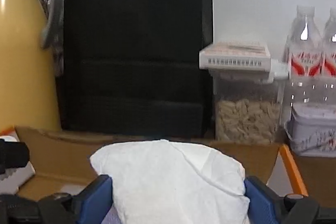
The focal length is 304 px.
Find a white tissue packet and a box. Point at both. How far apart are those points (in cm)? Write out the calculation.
White tissue packet: at (182, 199), depth ≈ 12.1 cm
Box: at (294, 170), depth ≈ 24.4 cm
Difference across the image ≈ 9.9 cm
Depth difference = 24.4 - 12.1 = 12.3 cm
Total distance = sqrt(difference across the image^2 + depth difference^2) = sqrt(9.9^2 + 12.3^2) = 15.8 cm
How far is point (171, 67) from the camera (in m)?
0.47
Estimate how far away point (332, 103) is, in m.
0.48
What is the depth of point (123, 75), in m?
0.49
